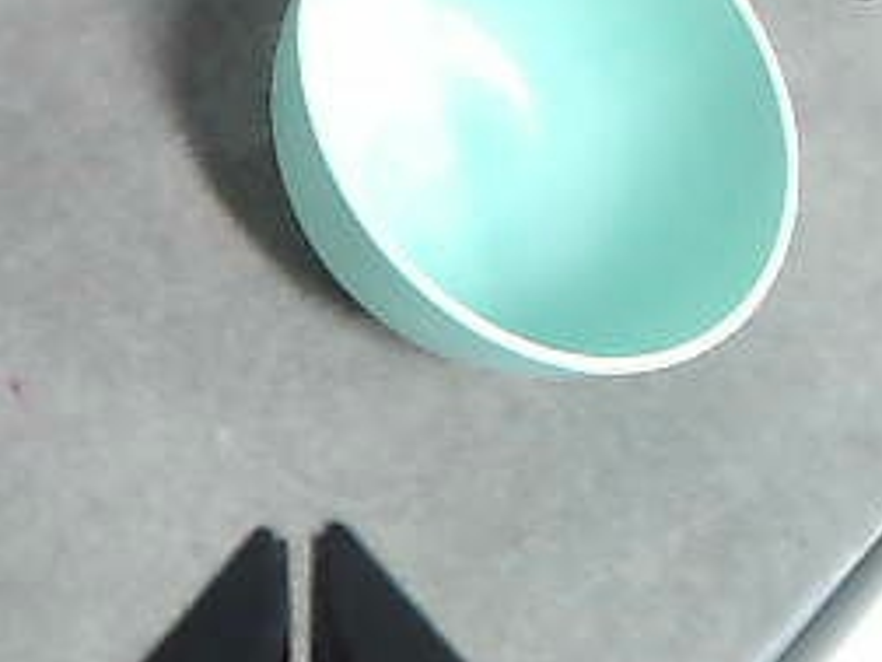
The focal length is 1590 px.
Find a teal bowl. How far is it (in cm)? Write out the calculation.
Pixel: (537, 99)
Endpoints: (271, 106), (792, 106)
Apparent size = 792 − 271 = 521 px
Physical size ≈ 11.8 cm
Distance from the camera = focal length × physical size ÷ apparent size = 1590 × 11.8 ÷ 521 = 36.0 cm
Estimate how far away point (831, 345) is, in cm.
41.0
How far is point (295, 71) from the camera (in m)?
0.315
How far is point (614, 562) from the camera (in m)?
0.361
